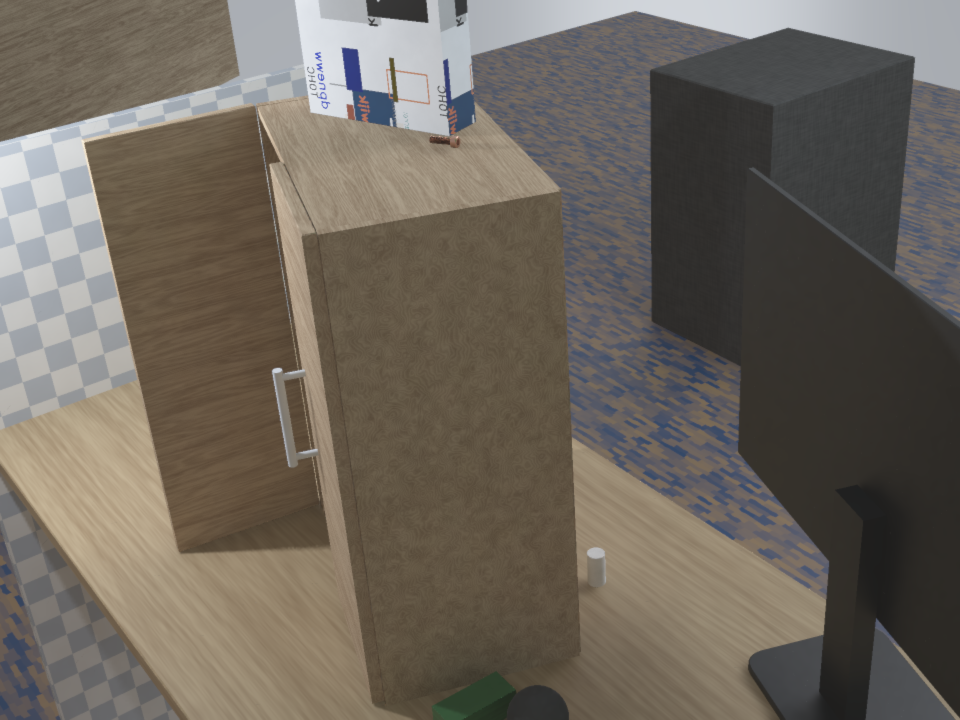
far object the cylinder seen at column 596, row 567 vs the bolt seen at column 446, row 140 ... the cylinder
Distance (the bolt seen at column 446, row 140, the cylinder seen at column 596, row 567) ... 0.57 m
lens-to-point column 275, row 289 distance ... 1.63 m
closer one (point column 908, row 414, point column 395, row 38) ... point column 908, row 414
